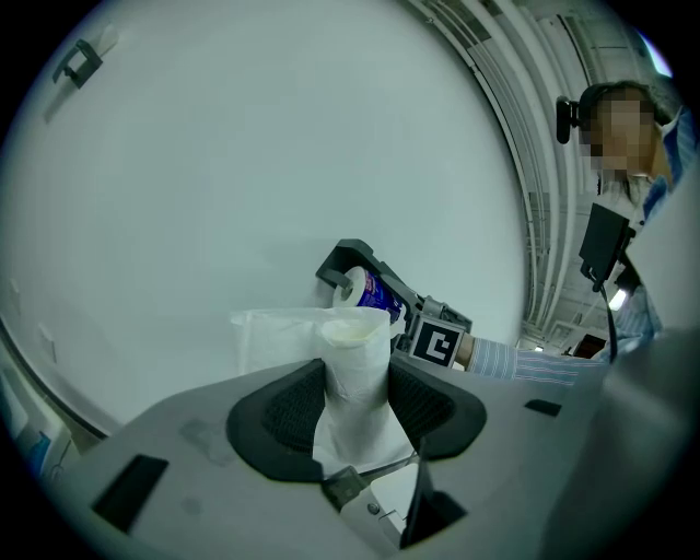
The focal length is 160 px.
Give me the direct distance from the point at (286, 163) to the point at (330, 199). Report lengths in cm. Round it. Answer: My estimate is 12 cm.
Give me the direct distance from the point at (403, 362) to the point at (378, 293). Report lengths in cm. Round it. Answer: My estimate is 18 cm.
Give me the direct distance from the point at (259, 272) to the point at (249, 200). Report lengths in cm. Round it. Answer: My estimate is 14 cm.
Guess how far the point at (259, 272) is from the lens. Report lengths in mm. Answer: Its depth is about 289 mm.
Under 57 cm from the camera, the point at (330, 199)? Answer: yep
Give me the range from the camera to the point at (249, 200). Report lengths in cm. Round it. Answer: I'd estimate 26 cm.
